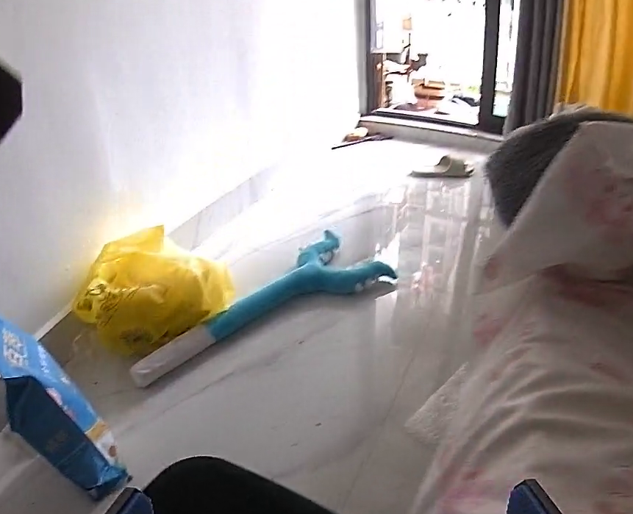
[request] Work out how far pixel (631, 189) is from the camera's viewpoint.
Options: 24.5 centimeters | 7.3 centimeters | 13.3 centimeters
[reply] 24.5 centimeters
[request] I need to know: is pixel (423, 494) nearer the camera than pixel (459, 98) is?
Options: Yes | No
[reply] Yes
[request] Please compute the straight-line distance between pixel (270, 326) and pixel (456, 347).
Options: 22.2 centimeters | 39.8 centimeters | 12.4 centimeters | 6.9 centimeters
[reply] 39.8 centimeters
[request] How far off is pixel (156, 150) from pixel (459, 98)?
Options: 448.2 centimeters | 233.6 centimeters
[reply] 233.6 centimeters
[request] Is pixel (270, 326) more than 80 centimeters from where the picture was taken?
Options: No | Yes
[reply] Yes
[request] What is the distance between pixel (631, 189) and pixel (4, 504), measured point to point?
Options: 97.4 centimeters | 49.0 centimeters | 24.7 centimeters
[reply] 97.4 centimeters
